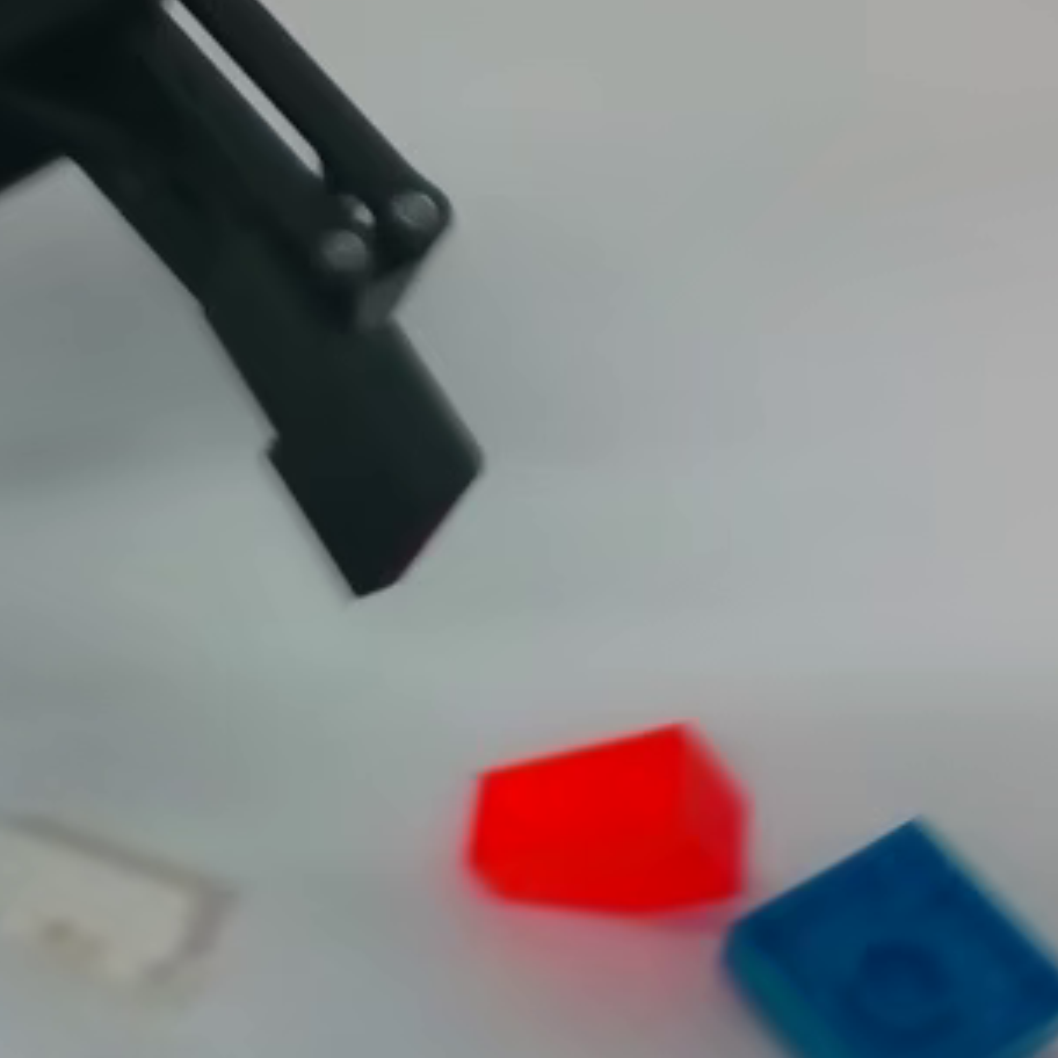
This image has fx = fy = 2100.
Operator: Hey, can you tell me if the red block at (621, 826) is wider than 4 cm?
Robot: No
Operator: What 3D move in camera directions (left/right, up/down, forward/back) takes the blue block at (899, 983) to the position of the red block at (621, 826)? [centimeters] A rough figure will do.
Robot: 3 cm to the left; 2 cm up; 1 cm forward
